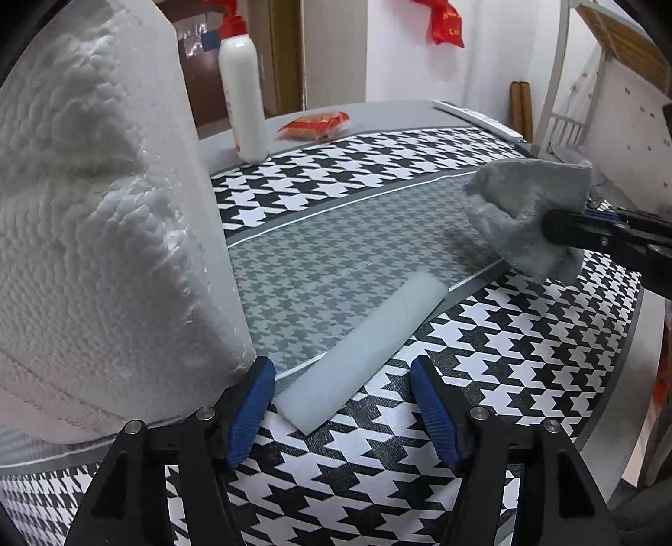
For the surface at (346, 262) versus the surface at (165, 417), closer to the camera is the surface at (165, 417).
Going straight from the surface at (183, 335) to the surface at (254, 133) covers 24.2 cm.
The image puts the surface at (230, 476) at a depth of 8.7 cm.
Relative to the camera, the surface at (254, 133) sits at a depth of 23.9 cm.
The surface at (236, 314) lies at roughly 11.0 cm from the camera.
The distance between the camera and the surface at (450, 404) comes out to 7.7 cm.
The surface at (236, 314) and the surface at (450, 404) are 9.3 cm apart.
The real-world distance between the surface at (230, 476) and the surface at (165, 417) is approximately 4.1 cm.
